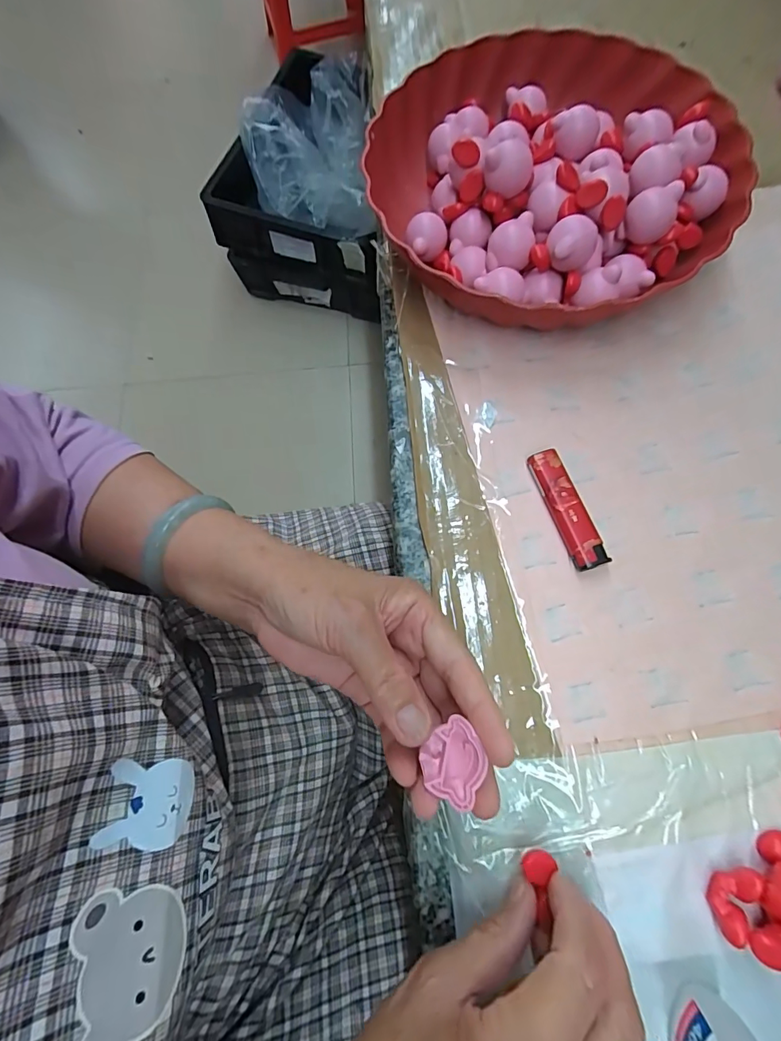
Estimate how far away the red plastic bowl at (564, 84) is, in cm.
31.0
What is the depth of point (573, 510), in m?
0.259
